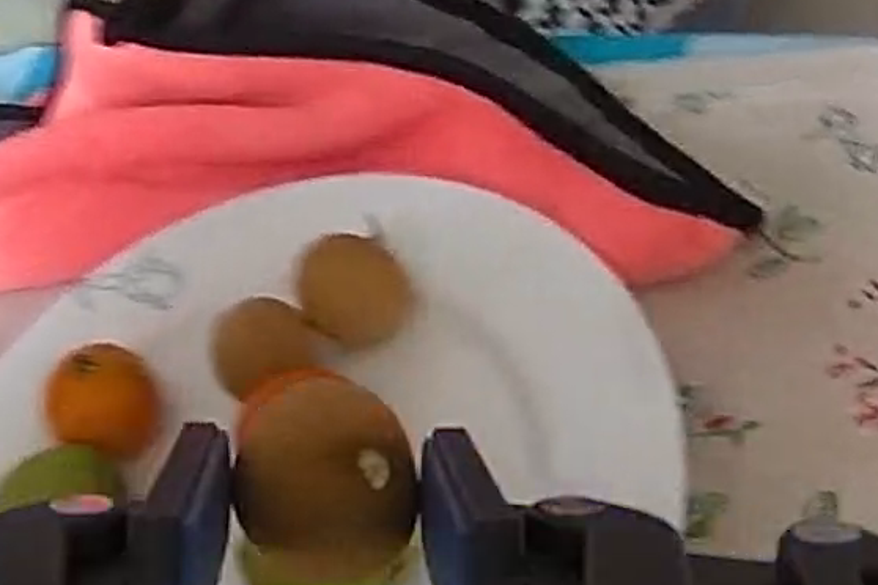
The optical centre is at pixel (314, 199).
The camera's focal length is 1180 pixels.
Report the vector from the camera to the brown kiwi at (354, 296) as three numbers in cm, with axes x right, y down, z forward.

(1.0, 2.8, 28.3)

